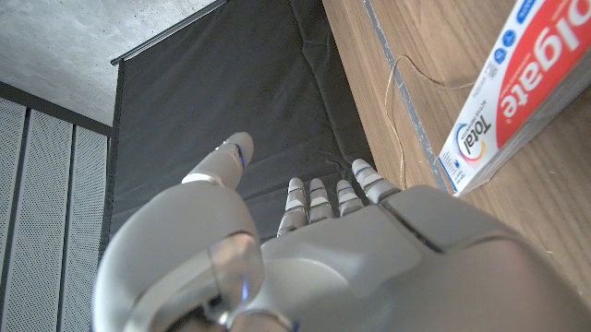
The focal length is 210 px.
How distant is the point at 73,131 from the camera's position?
1213 millimetres

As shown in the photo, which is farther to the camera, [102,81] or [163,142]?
[102,81]

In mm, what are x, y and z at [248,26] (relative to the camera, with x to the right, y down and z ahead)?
(-153, -485, 746)

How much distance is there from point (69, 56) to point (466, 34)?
150.1 cm

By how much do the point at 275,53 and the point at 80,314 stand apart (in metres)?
1.397

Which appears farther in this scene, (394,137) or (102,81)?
(102,81)

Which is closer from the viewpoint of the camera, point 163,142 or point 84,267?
point 163,142

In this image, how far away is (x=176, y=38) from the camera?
83.5 cm

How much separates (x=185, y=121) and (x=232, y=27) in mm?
374

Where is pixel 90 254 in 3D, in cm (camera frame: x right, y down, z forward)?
(-105.2, 40.4, 108.1)

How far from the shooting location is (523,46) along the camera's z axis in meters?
0.093

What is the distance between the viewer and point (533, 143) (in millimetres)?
129

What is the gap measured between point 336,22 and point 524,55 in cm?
54.8

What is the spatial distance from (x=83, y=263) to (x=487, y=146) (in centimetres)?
156.1

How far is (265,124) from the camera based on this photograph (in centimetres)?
61.0

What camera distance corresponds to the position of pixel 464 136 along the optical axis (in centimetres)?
14.5

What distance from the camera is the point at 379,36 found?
307 mm

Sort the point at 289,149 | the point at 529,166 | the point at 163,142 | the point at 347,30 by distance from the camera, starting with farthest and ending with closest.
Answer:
the point at 163,142, the point at 289,149, the point at 347,30, the point at 529,166

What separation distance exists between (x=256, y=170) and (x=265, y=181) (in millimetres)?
42

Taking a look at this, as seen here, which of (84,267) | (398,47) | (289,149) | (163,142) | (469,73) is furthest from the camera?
(84,267)

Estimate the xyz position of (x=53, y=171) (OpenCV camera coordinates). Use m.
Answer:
(-1.244, 0.002, 1.076)

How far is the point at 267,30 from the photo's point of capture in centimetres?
71.7

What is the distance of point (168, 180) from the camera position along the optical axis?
0.643 meters
